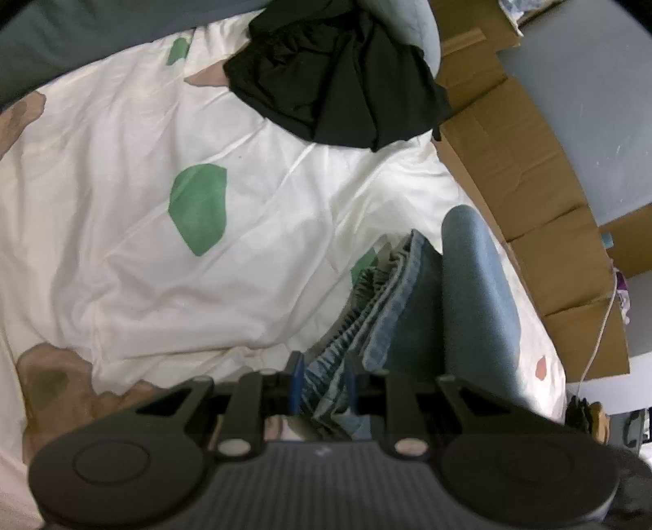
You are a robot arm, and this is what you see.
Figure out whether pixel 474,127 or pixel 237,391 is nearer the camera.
pixel 237,391
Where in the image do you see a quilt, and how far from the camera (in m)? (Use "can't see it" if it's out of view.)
122,196, 0.18 meters
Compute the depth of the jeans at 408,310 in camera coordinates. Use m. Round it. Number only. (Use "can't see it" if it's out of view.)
0.25
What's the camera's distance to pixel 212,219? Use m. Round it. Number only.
0.21
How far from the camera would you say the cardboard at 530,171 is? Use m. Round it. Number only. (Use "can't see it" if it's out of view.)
0.51
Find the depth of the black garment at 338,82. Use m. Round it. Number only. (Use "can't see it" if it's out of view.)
0.28
